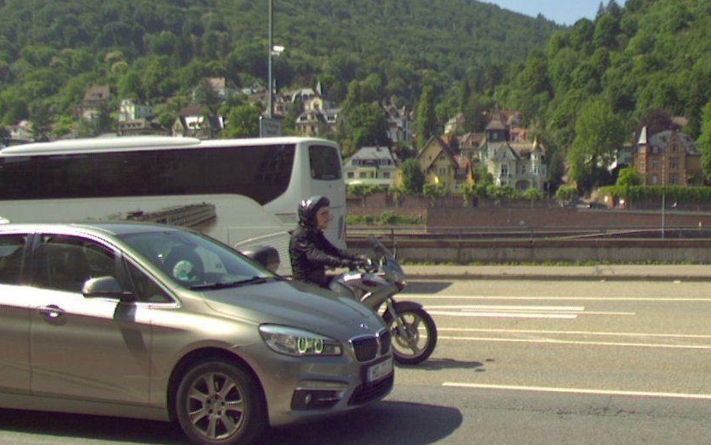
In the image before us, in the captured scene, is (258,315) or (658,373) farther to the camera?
(658,373)

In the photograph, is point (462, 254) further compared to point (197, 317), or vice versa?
point (462, 254)

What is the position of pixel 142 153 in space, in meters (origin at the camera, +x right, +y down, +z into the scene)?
(-5.08, -1.61, 20.96)

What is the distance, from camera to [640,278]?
66.4ft

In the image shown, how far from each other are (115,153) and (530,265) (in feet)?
36.9

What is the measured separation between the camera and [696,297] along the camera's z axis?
17.6 m

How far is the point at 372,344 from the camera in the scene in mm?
6069

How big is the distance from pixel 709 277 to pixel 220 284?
16574 mm

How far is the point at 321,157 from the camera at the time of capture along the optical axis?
2102cm

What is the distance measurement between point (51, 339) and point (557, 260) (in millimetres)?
18698

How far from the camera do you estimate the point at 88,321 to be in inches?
240

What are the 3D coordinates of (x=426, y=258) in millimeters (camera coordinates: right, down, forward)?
(2063, 986, 24409)

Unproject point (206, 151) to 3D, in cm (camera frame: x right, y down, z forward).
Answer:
(-349, -164, 2049)

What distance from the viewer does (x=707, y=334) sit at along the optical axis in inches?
441

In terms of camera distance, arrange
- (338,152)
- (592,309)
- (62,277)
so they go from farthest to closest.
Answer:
(338,152) > (592,309) > (62,277)

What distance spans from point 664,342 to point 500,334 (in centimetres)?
218

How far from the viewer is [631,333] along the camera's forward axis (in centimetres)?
1144

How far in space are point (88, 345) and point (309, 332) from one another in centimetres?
157

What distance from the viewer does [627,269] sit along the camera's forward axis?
22.3 m

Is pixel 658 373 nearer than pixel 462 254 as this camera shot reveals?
Yes

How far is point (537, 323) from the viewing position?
1323 cm

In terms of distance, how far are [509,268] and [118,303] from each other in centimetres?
1861

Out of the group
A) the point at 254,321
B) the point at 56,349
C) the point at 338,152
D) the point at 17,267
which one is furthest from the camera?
the point at 338,152
